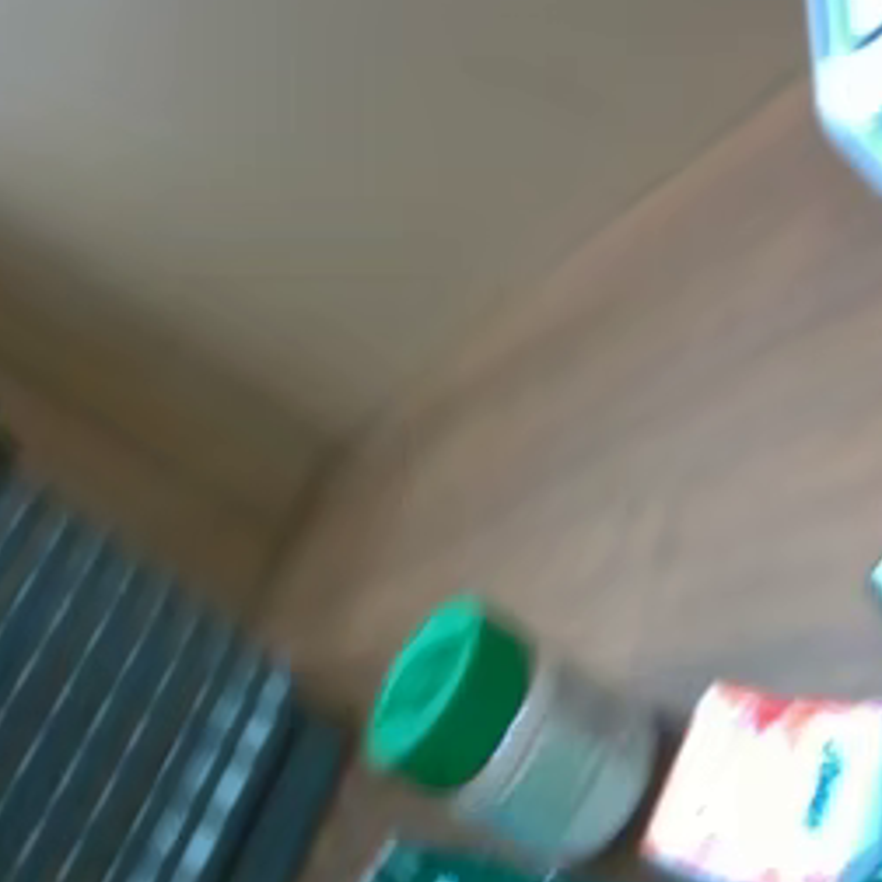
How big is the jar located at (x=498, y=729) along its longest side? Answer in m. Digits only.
0.099

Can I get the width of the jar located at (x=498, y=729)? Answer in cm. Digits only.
6.2

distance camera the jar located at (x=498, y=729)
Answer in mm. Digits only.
370

